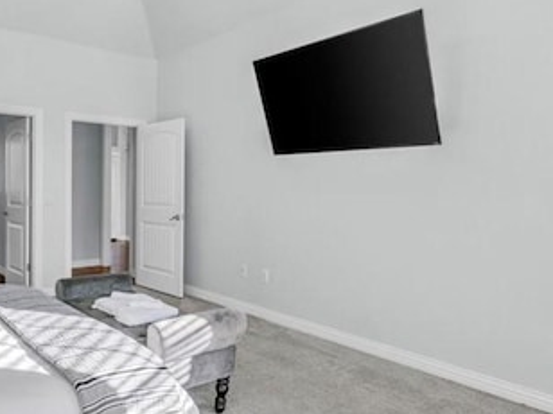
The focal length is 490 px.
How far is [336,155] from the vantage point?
12.9 ft

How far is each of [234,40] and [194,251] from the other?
2193 millimetres

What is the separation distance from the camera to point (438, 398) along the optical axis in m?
3.06

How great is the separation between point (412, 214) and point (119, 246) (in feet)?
14.4

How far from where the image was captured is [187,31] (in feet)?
16.0

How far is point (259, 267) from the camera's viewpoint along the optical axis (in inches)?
177

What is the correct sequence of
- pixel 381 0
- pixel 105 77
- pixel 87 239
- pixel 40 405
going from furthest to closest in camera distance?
pixel 87 239 → pixel 105 77 → pixel 381 0 → pixel 40 405

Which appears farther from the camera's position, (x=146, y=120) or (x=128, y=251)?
(x=128, y=251)

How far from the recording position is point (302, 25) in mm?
4080

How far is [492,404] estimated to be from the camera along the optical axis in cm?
307

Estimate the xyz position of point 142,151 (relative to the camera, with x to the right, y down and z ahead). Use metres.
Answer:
(-1.55, -0.64, 5.35)

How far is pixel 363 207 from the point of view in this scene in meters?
3.79

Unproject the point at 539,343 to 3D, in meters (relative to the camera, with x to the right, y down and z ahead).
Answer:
(1.41, 0.76, 3.08)

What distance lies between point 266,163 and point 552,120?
211 cm

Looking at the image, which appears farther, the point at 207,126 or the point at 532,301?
the point at 207,126

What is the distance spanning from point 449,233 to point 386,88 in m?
1.01

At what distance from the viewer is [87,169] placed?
631 cm

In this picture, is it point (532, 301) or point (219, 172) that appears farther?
point (219, 172)

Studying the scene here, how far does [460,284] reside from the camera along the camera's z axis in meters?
3.36

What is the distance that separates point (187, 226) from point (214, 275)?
65 cm

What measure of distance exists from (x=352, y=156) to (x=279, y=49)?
1.19 meters

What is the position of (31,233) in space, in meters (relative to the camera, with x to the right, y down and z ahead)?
(-2.51, 0.28, 4.56)

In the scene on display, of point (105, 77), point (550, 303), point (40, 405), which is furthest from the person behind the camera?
point (105, 77)
